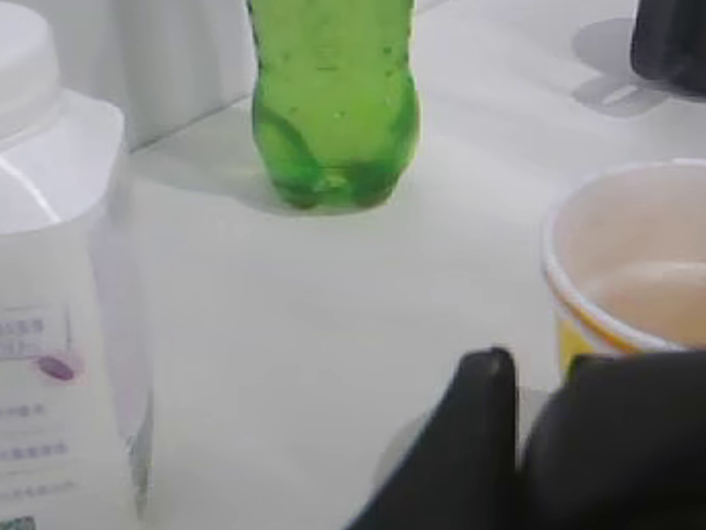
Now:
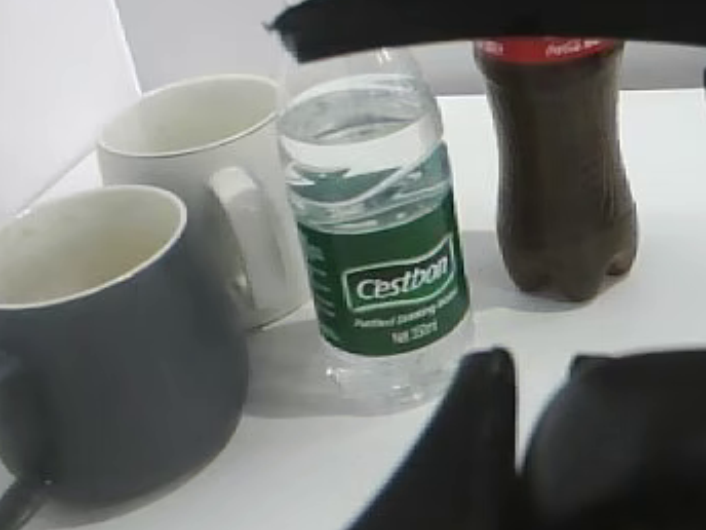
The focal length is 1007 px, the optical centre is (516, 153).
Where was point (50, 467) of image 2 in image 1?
[692, 48]
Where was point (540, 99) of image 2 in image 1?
out of view
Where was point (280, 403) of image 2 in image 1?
out of view
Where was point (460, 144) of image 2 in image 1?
out of view
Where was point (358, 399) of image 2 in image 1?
out of view
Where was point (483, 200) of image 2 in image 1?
out of view
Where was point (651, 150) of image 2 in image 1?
out of view
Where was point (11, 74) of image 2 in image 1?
out of view
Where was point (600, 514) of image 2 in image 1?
on the gripper
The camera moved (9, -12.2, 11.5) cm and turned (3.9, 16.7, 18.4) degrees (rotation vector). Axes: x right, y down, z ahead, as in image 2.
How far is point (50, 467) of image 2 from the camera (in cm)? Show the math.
Match in image 1: (692, 48)
Lens distortion: small
With the camera's turn undone = (692, 48) rotated by (-3.9, -16.7, -18.4) degrees = (370, 114)
Parallax in y = 114 - 467 = -353 px
Pixels from centre = 114 - 153 = -39 px
Depth = (focal length * move down - pixels from centre * move ahead) / parallax = (1007 * (-12.2) - (-39) * 11.5) / (-353) = (-12285.4 - (-448.5)) / (-353) = -11836.9 / (-353) = 33.5 cm
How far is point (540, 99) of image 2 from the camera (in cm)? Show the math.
Match in image 1: out of view, so can't triangulate
Estimated depth ~ 39.6 cm
